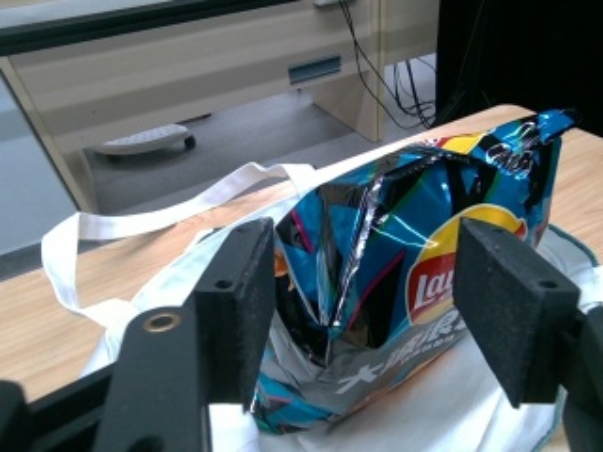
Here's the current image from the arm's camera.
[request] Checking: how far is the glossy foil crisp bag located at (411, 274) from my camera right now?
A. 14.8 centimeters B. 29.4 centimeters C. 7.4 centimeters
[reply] A
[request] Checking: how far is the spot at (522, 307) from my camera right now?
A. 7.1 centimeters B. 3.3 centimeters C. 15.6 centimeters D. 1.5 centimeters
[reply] A
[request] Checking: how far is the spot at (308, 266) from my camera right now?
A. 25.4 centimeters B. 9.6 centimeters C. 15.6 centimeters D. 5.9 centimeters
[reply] C
